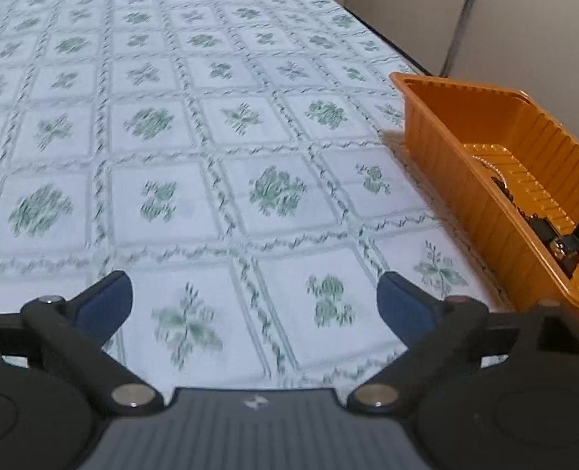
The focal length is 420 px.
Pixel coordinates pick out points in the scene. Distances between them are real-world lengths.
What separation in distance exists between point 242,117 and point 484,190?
0.726 ft

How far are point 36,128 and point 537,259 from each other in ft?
1.283

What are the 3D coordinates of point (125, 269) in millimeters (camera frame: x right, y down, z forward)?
(-96, 22, 231)

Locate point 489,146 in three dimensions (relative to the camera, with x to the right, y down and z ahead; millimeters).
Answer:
(230, -93, 427)

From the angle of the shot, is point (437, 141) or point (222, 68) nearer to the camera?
point (437, 141)

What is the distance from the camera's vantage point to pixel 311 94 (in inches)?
16.55

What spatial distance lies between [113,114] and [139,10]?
30.8 cm

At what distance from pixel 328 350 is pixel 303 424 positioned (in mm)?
168

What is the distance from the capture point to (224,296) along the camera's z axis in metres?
0.234

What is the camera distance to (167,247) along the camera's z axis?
0.250 meters

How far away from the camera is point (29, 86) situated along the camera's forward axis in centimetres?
34.4

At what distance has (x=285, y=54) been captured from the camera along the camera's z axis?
490mm

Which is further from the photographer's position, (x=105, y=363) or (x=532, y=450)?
(x=105, y=363)

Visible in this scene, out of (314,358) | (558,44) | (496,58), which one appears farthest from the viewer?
(496,58)

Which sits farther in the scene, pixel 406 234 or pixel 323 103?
pixel 323 103

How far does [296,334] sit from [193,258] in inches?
3.06

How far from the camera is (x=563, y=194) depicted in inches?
14.43

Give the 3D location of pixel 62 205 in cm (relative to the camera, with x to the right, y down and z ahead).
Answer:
(-15.3, -1.6, 25.2)

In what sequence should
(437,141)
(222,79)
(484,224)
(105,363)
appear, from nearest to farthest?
1. (105,363)
2. (484,224)
3. (437,141)
4. (222,79)

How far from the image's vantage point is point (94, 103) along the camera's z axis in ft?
1.121

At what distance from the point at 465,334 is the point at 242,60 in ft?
1.473

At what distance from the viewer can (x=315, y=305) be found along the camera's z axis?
24.3cm

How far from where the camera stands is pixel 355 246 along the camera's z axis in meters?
0.283
